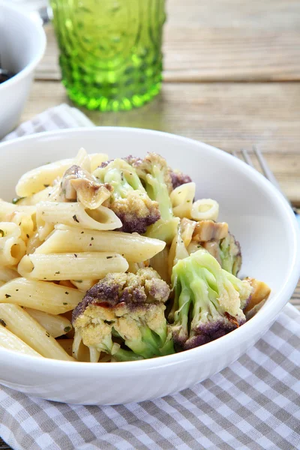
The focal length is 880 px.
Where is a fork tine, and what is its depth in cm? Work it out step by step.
Location: (265, 167)
Endpoints: (253, 145), (279, 190)
Size in pixels = √((279 - 253)² + (190 - 145)²) = 52 px
True size ≈ 2.9 cm
Depth = focal length · true size / size in pixels = 880 · 2.9 / 52 = 49.1 cm
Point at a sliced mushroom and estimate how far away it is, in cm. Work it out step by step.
Location: (84, 188)
Endpoints: (62, 177), (106, 199)
Size in pixels = √((106 - 62)² + (199 - 177)²) = 49 px
True size ≈ 2.0 cm
Depth = focal length · true size / size in pixels = 880 · 2.0 / 49 = 35.9 cm
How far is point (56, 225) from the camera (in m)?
0.36
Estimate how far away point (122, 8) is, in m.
0.54
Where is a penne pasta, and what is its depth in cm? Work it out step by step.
Location: (102, 243)
Endpoints: (46, 240), (163, 247)
Size in pixels = √((163 - 46)² + (247 - 240)²) = 117 px
True size ≈ 4.8 cm
Depth = focal length · true size / size in pixels = 880 · 4.8 / 117 = 36.1 cm
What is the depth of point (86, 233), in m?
0.36
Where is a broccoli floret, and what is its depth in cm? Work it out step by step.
Location: (126, 316)
Endpoints: (73, 316), (164, 316)
Size in pixels = 164 - 73 = 91 px
True size ≈ 3.5 cm
Depth = focal length · true size / size in pixels = 880 · 3.5 / 91 = 33.8 cm
